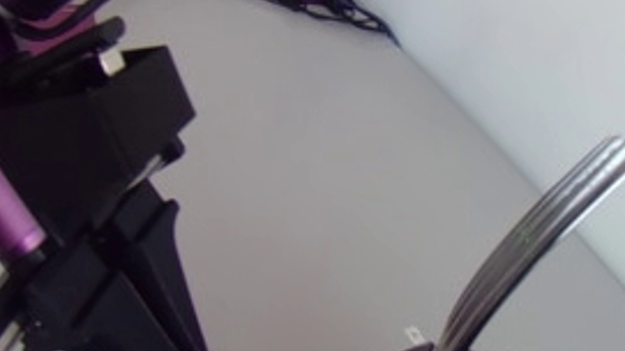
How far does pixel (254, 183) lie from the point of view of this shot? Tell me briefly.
The depth of pixel (254, 183) is 55.7 cm.

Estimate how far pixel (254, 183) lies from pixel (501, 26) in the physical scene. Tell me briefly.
Going straight from pixel (501, 26) to pixel (254, 183) covers 49.9 cm.

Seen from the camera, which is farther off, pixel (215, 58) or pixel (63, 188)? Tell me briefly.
Of pixel (215, 58) and pixel (63, 188), the more remote from the camera is pixel (215, 58).

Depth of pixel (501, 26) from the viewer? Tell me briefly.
The camera sees pixel (501, 26) at a depth of 79.1 cm.

